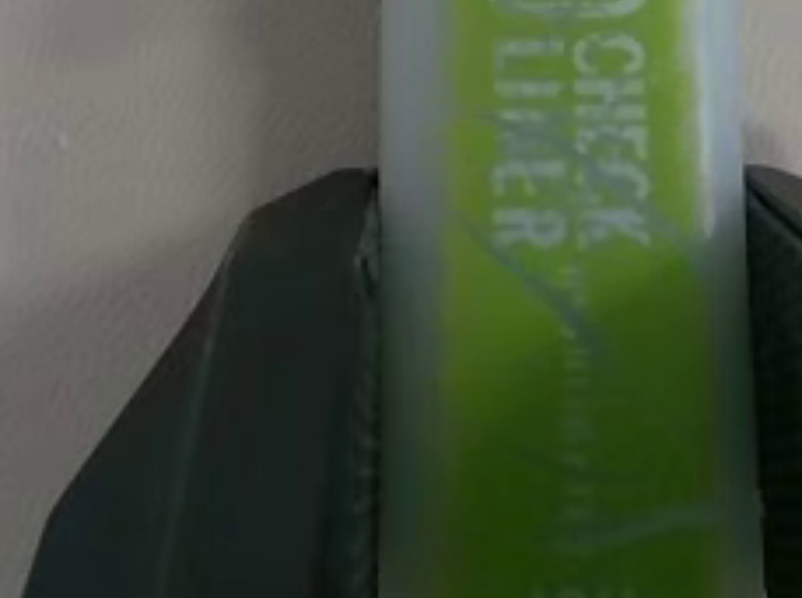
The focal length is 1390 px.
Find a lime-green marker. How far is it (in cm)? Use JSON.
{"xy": [572, 134], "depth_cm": 8.8}
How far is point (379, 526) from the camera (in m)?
0.085
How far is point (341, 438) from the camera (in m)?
0.067
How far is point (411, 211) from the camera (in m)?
0.089
